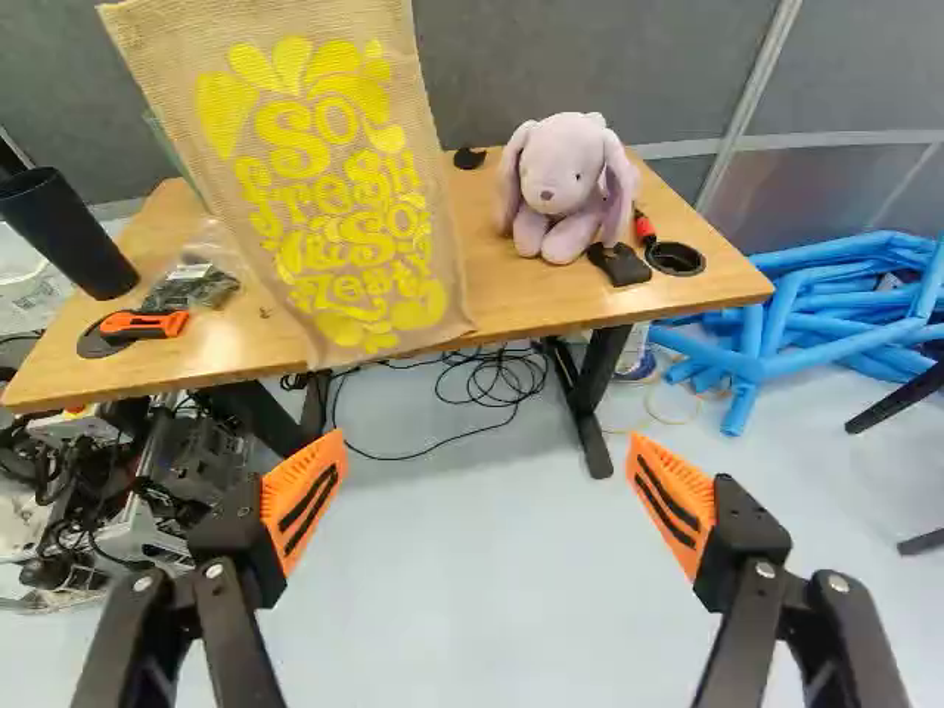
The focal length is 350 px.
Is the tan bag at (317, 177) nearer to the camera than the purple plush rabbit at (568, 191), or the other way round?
the tan bag
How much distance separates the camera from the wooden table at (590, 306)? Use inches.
around 20 inches
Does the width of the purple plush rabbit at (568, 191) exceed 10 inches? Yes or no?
no
